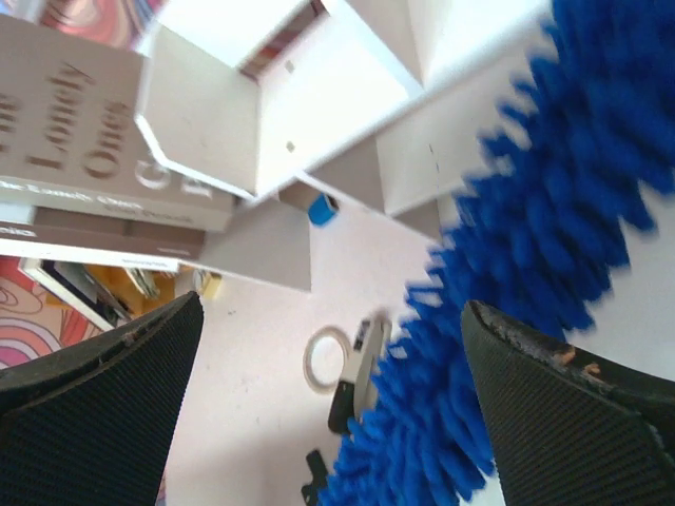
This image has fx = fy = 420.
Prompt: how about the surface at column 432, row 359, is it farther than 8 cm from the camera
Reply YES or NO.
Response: YES

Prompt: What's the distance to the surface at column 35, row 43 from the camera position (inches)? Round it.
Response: approximately 14 in

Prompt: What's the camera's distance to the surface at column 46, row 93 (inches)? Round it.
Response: approximately 14 in

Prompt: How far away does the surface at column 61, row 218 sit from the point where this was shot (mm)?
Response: approximately 358 mm

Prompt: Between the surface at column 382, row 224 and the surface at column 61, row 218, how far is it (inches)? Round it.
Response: approximately 16 in

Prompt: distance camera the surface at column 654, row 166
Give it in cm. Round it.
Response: approximately 14 cm

